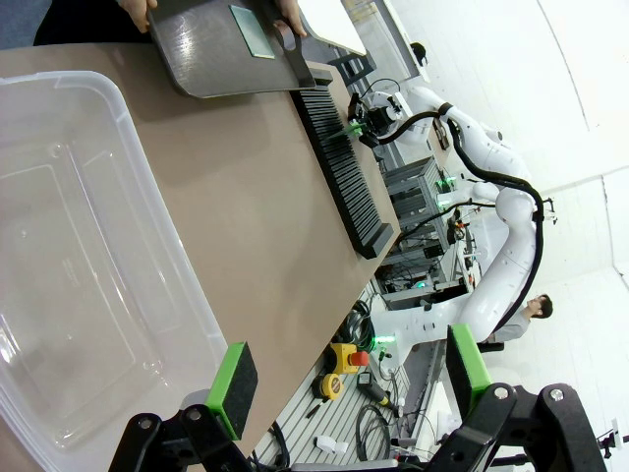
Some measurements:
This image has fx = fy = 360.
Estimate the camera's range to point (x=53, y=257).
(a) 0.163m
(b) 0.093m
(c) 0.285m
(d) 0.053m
(c)
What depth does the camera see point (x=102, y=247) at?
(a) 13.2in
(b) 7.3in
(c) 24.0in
(a)
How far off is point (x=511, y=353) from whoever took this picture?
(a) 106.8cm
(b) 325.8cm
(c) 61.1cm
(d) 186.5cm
(b)
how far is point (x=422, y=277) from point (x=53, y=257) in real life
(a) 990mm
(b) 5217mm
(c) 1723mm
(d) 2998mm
(d)
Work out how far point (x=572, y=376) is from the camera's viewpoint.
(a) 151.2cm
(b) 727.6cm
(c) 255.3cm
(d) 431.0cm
(c)
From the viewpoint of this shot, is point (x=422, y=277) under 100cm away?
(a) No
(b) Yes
(a)
